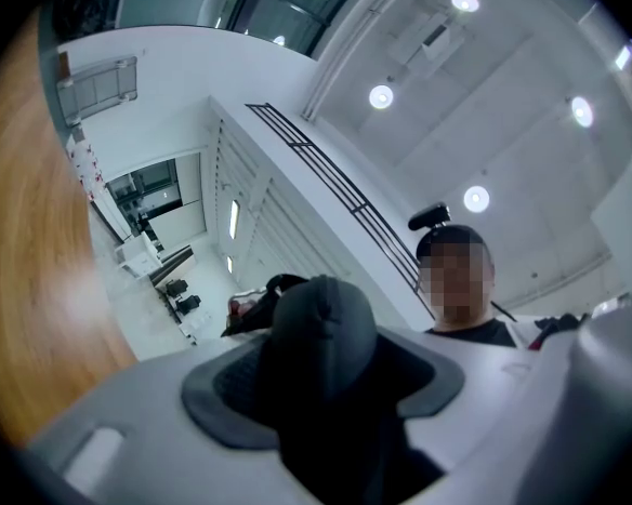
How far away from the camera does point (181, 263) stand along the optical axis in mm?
3878

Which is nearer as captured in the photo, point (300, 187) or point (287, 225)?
point (300, 187)

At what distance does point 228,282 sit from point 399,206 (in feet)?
16.619

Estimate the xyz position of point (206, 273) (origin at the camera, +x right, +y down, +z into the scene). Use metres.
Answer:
(-3.348, 0.639, 4.434)

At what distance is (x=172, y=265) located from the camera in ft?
12.226

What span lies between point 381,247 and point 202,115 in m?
3.376

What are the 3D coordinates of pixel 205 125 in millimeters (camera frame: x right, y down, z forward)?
(-1891, -2130, 2018)

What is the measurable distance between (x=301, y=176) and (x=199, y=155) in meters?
2.607

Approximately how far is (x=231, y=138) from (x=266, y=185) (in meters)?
1.272

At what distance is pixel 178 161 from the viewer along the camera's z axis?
7.664ft

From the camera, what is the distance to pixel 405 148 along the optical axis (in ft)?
8.669

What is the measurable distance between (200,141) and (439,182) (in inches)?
178.62

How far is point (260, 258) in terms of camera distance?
131.63 inches

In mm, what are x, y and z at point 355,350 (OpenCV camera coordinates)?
(21, 53, 79)

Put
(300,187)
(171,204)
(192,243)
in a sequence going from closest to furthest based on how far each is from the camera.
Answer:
(300,187) < (171,204) < (192,243)

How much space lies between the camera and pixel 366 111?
2.586m

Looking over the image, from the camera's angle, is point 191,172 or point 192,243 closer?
point 191,172

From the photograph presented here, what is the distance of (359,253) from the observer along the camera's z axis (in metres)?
1.587

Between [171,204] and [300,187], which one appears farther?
[171,204]

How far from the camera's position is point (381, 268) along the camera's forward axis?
1.628 metres

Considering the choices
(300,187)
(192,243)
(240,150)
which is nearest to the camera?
(300,187)

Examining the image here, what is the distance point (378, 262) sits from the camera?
1.646 meters

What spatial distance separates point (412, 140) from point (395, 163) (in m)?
0.594
